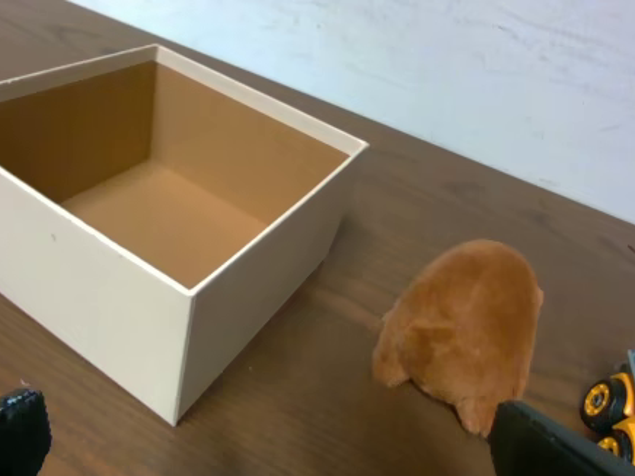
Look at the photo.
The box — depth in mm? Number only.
388
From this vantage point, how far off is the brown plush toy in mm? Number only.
255
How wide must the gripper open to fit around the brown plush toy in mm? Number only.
75
